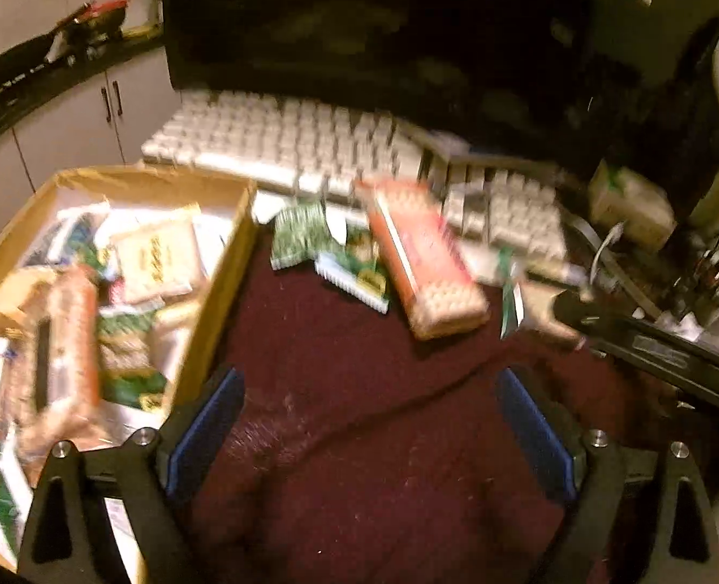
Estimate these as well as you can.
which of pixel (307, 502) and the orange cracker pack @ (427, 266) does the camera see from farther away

In terms of distance to the camera, between pixel (307, 502) and the orange cracker pack @ (427, 266) the larger belongs to the orange cracker pack @ (427, 266).

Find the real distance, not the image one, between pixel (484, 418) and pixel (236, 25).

A string stretched from pixel (484, 418) to pixel (236, 25) would measure 16.4 inches.

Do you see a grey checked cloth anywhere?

nope

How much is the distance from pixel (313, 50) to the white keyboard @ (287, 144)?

Taking depth into account, pixel (313, 50) and the white keyboard @ (287, 144) are 4.4 inches apart.

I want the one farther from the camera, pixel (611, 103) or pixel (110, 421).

Of pixel (611, 103) and pixel (110, 421), the more remote from the camera is pixel (611, 103).

